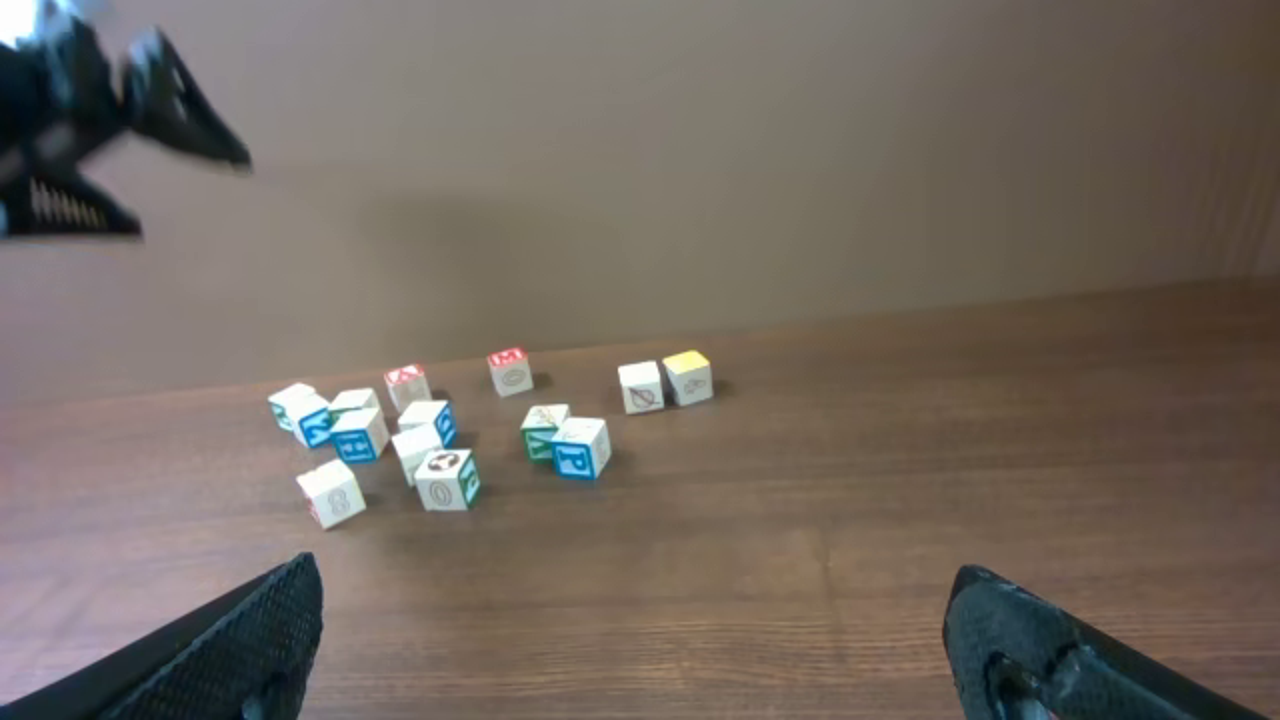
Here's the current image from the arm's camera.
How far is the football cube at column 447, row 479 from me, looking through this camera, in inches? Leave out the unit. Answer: 16.4
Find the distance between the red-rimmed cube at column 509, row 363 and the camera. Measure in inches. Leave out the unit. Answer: 22.0
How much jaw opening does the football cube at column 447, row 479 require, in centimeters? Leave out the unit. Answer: 4.1
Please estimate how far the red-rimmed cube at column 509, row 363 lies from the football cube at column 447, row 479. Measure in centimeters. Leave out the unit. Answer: 16.1
